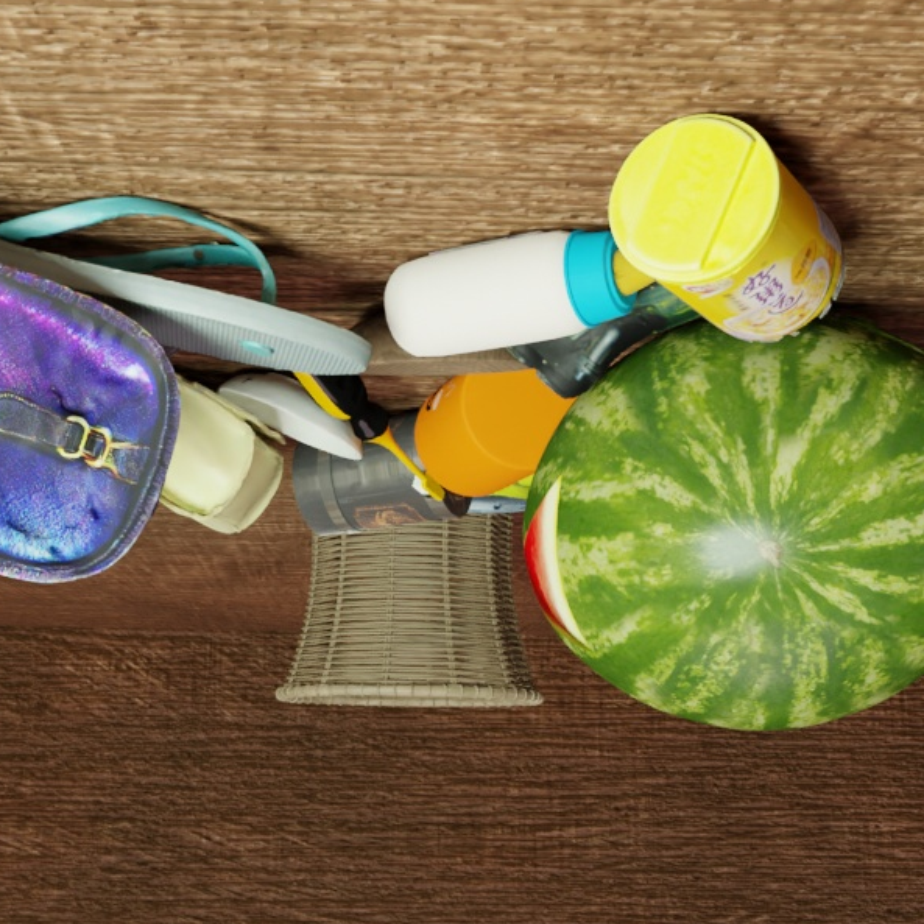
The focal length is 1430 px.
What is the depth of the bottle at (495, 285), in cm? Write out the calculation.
Endpoints: (391, 334), (633, 290)
Physical size ≈ 11.6 cm
Apparent size = √((633 − 391)² + (334 − 290)²) = 246 px
Depth = focal length × physical size ÷ apparent size = 1430 × 11.6 ÷ 246 = 67.4 cm
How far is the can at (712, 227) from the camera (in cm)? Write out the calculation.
Endpoints: (647, 136), (800, 329)
Physical size ≈ 10.0 cm
Apparent size = √((800 − 647)² + (329 − 136)²) = 246 px
Depth = focal length × physical size ÷ apparent size = 1430 × 10.0 ÷ 246 = 58.1 cm
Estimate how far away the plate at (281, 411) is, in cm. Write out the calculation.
Endpoints: (224, 382), (362, 456)
Physical size ≈ 10.2 cm
Apparent size = √((362 − 224)² + (456 − 382)²) = 157 px
Depth = focal length × physical size ÷ apparent size = 1430 × 10.2 ÷ 157 = 92.9 cm
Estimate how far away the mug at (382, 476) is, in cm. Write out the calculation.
Endpoints: (295, 447), (465, 511)
Physical size ≈ 13.2 cm
Apparent size = √((465 − 295)² + (511 − 447)²) = 182 px
Depth = focal length × physical size ÷ apparent size = 1430 × 13.2 ÷ 182 = 103.7 cm
